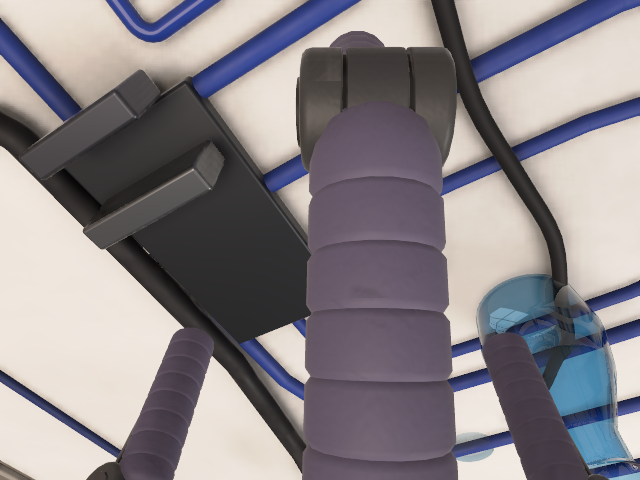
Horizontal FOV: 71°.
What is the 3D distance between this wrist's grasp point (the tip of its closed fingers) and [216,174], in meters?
0.19

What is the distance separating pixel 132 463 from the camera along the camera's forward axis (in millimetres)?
108

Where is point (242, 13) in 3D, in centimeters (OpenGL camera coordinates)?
(-4.8, 14.0, -27.8)

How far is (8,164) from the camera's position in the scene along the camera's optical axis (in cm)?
34.3

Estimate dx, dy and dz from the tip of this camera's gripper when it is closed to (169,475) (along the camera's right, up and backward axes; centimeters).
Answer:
(-4.5, -4.9, 1.9)

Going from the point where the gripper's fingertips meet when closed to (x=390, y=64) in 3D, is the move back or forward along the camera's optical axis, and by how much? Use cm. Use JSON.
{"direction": "back", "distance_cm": 8.5}

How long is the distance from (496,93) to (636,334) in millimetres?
277

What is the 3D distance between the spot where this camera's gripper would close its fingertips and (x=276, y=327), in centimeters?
29.9

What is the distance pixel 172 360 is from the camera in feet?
0.44

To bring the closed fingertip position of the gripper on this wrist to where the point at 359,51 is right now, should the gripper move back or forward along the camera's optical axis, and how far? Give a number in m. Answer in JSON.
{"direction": "back", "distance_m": 0.084}

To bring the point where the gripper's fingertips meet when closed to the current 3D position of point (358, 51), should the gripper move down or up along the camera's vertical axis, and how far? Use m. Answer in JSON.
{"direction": "up", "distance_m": 0.029}

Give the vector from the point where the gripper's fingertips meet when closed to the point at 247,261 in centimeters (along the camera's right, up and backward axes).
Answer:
(-6.8, -0.9, -24.2)

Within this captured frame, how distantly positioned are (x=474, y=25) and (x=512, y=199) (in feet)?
0.44

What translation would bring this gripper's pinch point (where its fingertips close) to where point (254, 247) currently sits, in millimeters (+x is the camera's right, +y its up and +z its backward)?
(-61, 3, -233)

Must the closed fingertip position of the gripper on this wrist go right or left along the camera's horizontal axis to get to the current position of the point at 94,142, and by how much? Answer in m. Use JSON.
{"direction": "left", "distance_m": 0.142}

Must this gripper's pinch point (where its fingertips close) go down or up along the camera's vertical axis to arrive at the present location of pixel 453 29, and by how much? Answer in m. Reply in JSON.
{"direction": "up", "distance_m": 0.131}

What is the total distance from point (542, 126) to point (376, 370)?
12.88 inches

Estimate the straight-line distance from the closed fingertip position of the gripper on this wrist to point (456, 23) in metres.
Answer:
0.20

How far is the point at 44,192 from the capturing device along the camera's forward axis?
357mm

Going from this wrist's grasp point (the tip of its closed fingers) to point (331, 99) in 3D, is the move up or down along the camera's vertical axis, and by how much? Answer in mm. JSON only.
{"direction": "up", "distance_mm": 23}
